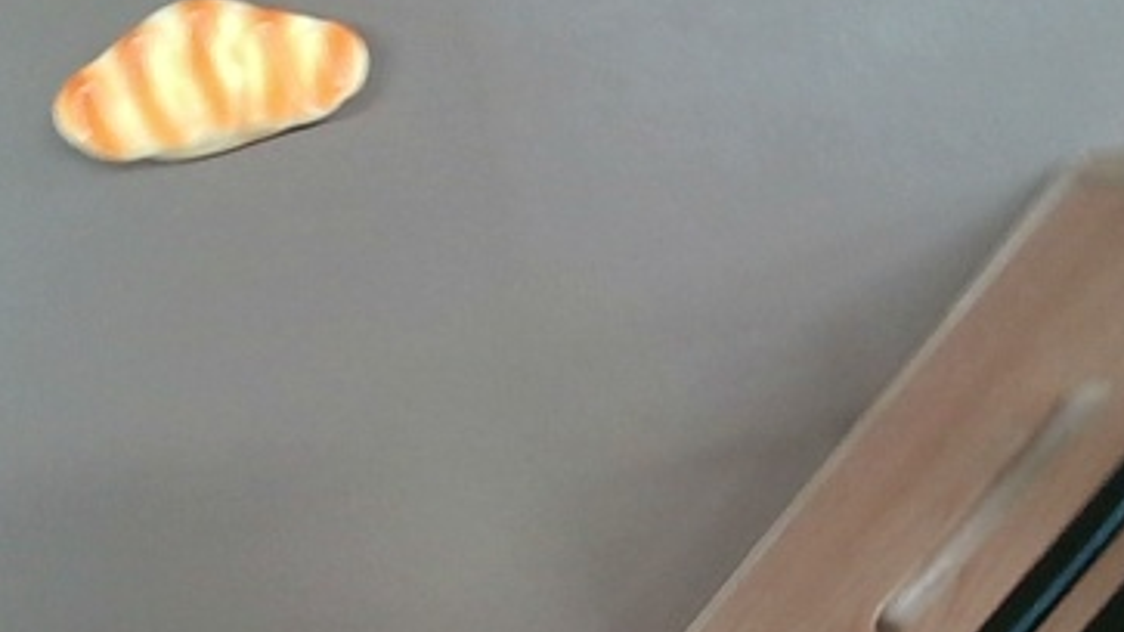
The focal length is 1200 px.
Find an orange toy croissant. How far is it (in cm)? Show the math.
Position in the image: (212, 75)
Opposite edges: (58, 122), (350, 28)
Span in pixels = √((350 − 58)² + (122 − 28)²) = 307 px
True span ≈ 13.5 cm
Depth = focal length × true span / span in pixels = 1200 × 13.5 / 307 = 52.8 cm
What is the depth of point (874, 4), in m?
0.55
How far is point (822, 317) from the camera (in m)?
0.58
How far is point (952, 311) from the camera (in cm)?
57.0
